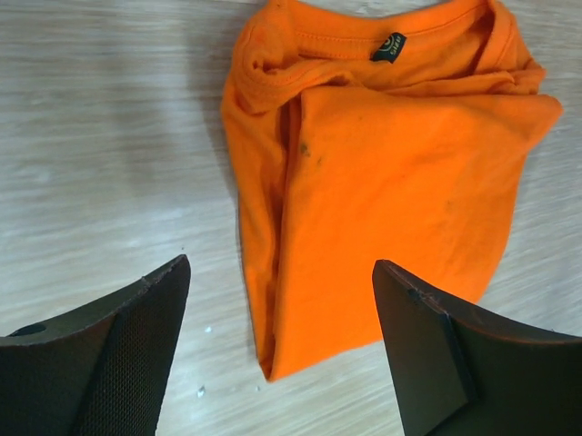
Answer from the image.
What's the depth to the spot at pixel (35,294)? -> It's 6.9 inches away.
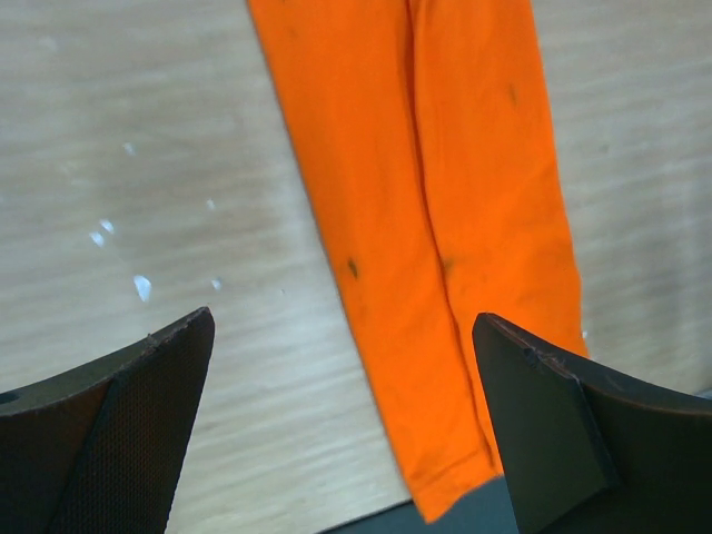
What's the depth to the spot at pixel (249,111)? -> It's 11.4 inches away.
